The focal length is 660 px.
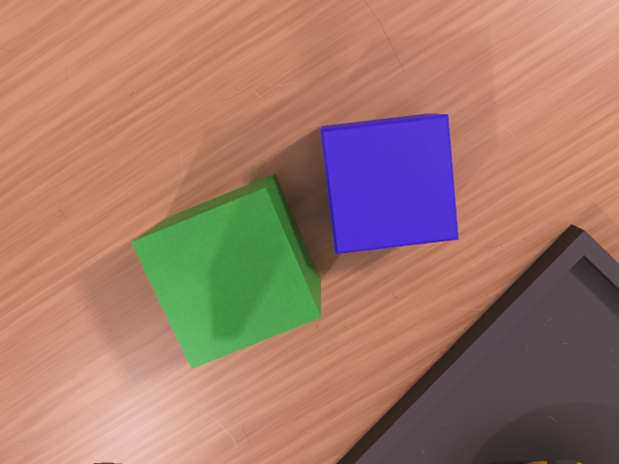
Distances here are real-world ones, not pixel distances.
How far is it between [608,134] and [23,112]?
0.192 m

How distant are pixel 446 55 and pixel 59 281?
5.89 inches

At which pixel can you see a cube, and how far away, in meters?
[390,182], 0.183 meters

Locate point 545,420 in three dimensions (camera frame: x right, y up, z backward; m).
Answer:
(0.084, -0.067, -0.230)

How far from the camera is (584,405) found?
9.01 inches

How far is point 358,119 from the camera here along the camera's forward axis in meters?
0.215

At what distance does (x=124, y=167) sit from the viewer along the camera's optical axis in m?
0.219

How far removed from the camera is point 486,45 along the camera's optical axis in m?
0.210

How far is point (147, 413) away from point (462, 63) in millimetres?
162

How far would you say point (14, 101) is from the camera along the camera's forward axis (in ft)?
0.709

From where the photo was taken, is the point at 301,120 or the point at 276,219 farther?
the point at 301,120

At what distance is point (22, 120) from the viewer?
0.217 meters

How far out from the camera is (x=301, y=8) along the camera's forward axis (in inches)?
8.22

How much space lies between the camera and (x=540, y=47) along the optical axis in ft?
0.688

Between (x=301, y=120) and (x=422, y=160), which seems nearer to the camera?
(x=422, y=160)

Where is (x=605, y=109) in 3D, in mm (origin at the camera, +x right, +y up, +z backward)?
(98, 41, -213)

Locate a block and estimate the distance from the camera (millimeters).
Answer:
[231, 272], 184 millimeters

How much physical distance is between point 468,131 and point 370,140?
1.97 inches
